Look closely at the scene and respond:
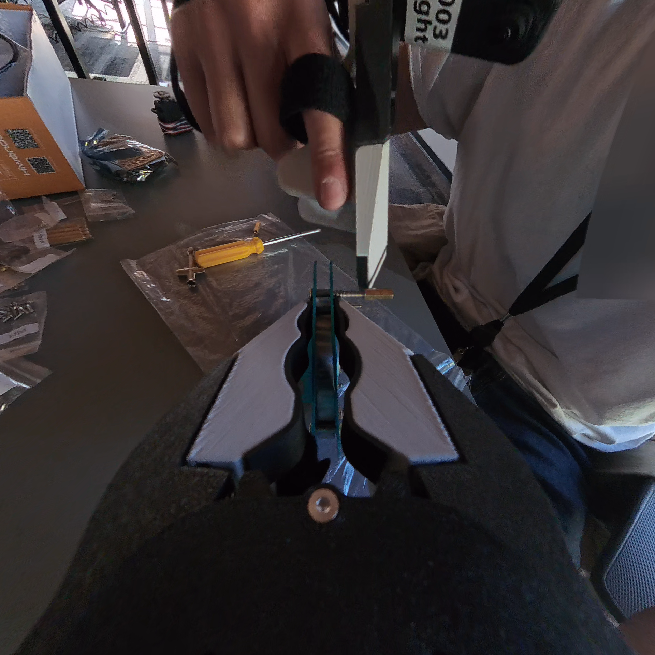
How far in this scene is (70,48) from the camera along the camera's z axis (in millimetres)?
1746

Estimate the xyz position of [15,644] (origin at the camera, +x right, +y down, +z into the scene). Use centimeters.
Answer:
(-15.3, 15.5, 13.5)

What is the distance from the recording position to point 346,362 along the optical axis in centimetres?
10.7

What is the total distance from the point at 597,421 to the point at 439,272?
292 millimetres

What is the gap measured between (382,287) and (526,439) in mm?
308

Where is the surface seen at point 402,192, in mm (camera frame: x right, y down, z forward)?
(507, -918, 1870)

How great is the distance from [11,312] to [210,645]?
312 mm

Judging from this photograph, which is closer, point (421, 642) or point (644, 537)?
point (421, 642)

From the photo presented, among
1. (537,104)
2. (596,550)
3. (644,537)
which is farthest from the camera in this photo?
(596,550)

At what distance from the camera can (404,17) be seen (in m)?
0.163

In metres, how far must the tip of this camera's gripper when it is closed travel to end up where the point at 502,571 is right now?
0.124

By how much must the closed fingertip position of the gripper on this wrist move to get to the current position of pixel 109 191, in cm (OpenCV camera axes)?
(-25.5, -14.4, 16.9)

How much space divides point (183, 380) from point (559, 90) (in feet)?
1.354

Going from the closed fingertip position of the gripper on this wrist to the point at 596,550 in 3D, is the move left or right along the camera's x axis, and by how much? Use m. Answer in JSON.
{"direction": "right", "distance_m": 0.327}

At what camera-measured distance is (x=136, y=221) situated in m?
0.305

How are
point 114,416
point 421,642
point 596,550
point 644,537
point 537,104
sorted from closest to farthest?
point 421,642
point 114,416
point 537,104
point 644,537
point 596,550

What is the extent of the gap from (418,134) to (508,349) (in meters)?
2.612

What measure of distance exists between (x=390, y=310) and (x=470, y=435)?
8.90 inches

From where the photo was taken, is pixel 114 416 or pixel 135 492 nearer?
pixel 135 492

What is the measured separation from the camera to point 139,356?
222 millimetres

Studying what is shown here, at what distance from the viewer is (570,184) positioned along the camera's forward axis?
10.20 inches

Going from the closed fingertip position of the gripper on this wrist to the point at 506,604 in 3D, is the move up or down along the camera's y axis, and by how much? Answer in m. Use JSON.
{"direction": "down", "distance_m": 0.055}

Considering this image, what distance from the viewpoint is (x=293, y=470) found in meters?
0.193

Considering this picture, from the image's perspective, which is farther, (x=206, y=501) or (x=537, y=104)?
(x=537, y=104)

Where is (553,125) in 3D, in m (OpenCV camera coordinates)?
(0.211, -0.188, 0.256)

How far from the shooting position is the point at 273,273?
11.50 inches

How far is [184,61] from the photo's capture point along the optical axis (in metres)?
0.139
